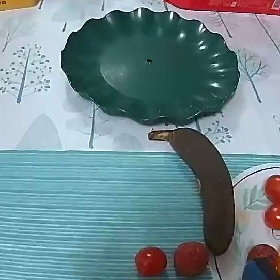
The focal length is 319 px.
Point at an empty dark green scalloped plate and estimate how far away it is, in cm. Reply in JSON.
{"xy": [151, 65], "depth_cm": 42.2}
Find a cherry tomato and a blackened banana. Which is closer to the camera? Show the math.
Cherry tomato: at (151, 261), depth ≈ 26.5 cm
Blackened banana: at (210, 189), depth ≈ 29.4 cm
Depths: 26.5 < 29.4
Answer: cherry tomato
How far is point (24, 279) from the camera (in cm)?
27.8
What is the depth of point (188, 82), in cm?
40.4
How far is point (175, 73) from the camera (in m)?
0.413
